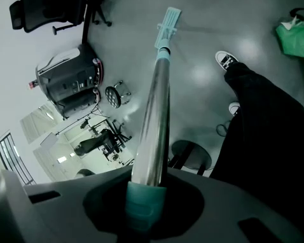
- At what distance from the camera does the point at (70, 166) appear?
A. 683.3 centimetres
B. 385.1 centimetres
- B
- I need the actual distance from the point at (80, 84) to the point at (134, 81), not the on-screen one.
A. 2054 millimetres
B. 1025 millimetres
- B
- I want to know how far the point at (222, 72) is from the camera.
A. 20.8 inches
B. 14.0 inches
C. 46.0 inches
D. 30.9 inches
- A
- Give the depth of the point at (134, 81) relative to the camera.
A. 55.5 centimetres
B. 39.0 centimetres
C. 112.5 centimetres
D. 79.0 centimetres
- C
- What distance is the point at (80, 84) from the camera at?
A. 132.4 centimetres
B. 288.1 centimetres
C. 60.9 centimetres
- A
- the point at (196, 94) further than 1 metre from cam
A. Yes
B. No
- B
